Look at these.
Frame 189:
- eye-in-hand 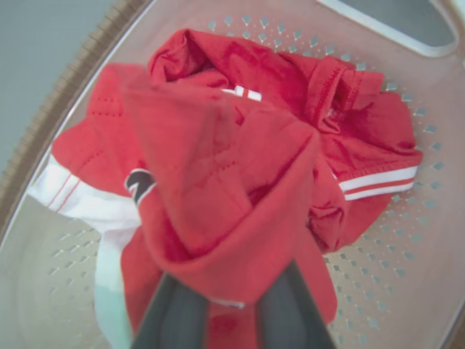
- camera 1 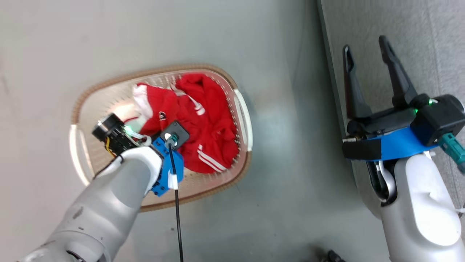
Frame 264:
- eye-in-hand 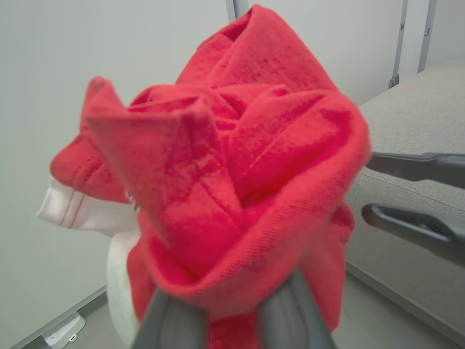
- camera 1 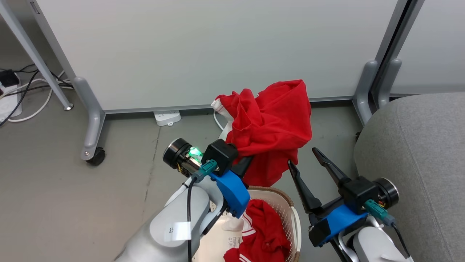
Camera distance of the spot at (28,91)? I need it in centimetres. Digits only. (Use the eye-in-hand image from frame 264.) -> 43.1
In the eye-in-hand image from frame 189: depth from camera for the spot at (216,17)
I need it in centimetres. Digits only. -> 17.3
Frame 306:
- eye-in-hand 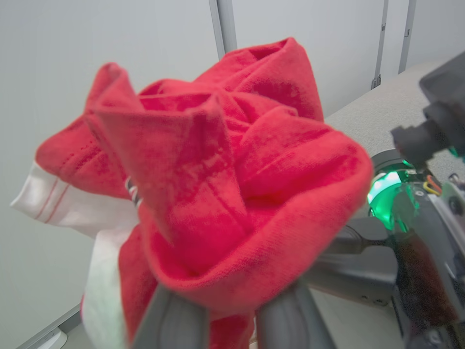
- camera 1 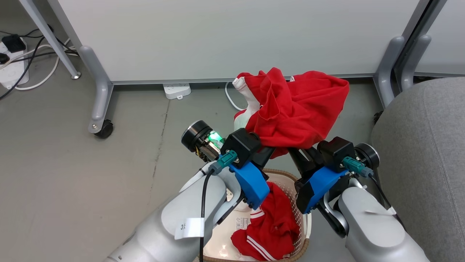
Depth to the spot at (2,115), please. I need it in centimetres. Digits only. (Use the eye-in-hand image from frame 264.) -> 42.0
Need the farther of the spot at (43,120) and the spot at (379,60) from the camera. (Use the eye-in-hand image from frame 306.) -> spot at (379,60)
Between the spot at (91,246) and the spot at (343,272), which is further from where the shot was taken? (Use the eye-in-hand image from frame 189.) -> spot at (91,246)
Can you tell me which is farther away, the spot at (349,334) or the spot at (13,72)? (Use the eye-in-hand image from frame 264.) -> spot at (349,334)
